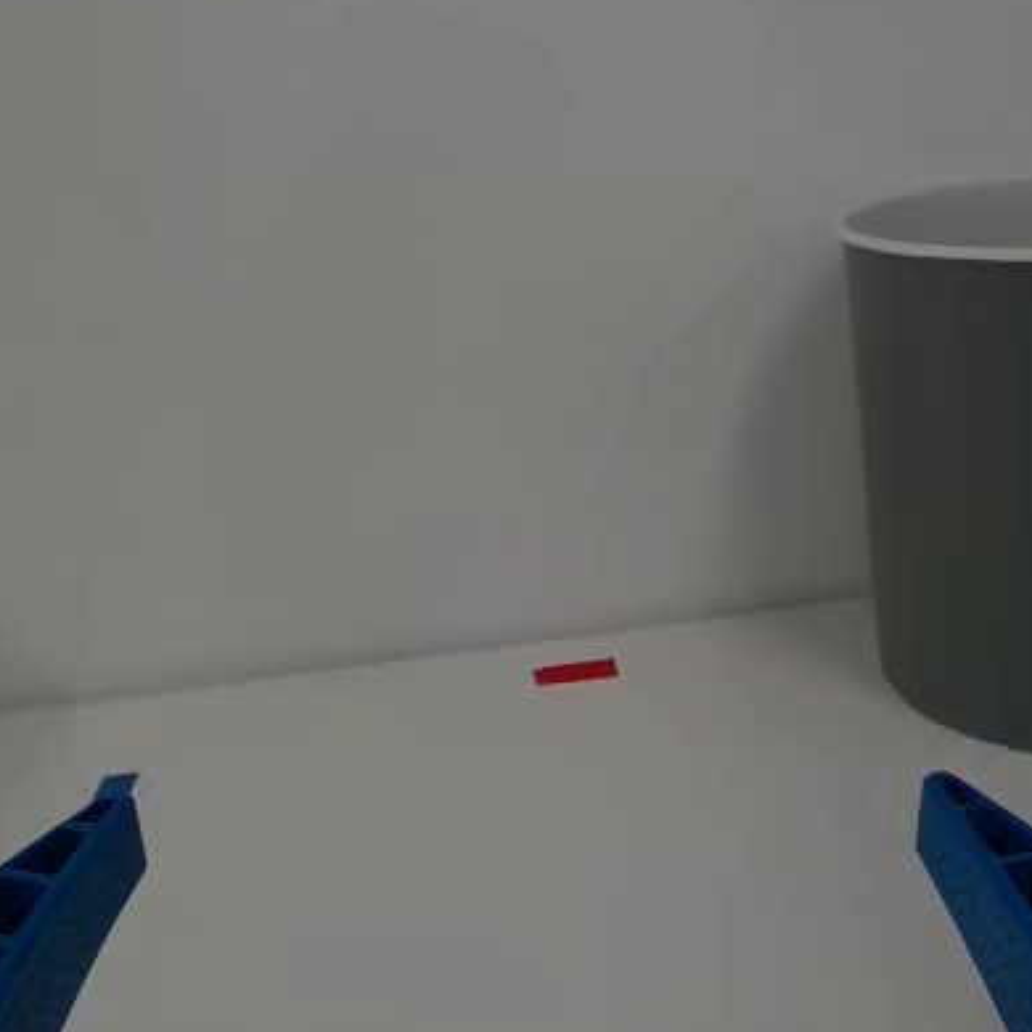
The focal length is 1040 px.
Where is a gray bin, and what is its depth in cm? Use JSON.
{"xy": [1020, 392], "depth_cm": 40.2}
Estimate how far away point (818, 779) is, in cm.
47.3
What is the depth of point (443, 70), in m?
0.484
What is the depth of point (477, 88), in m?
0.489
